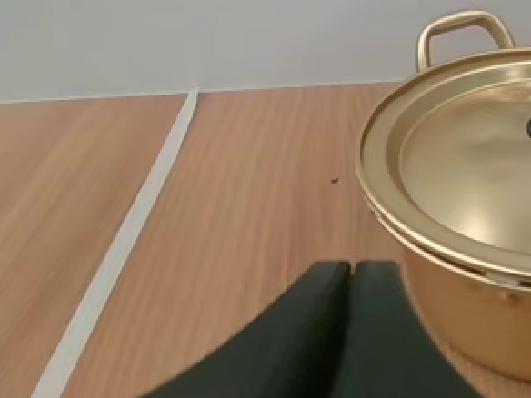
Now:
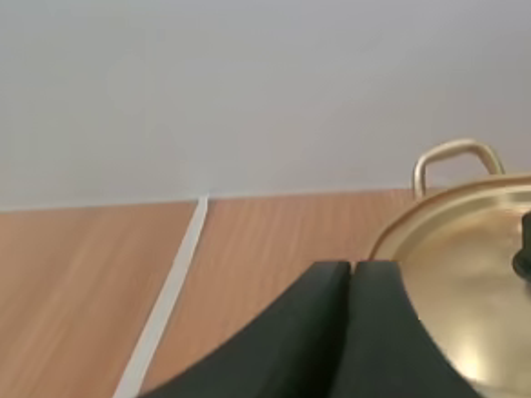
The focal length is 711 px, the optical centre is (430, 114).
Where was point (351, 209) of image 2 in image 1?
[351, 101]
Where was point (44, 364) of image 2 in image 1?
[20, 249]
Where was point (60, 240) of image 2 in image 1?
[40, 131]
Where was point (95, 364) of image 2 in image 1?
[74, 249]
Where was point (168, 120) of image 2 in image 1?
[155, 11]
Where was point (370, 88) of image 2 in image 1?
out of view
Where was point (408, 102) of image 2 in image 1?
out of view
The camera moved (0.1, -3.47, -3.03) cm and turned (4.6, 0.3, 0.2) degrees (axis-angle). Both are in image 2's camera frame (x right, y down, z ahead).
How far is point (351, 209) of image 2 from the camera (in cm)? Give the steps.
Same point in image 1: (351, 101)
Lens distortion: small
Corrected for the turn = (351, 101) rotated by (-4.6, -0.3, -0.2) degrees = (347, 158)
Disparity in y = 158 - 209 = -51 px
Pixels from centre = 158 - 114 = 44 px
Depth = (focal length * move down - pixels from centre * move ahead) / disparity = (711 * (-3.47) - 44 * (-3.03)) / (-51) = (-2467.17 - (-133.32)) / (-51) = -2333.85 / (-51) = 45.8 cm
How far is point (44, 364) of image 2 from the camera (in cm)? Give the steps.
Same point in image 1: (20, 249)
Lens distortion: too large to triangulate
Depth by eye ~ 34.0 cm
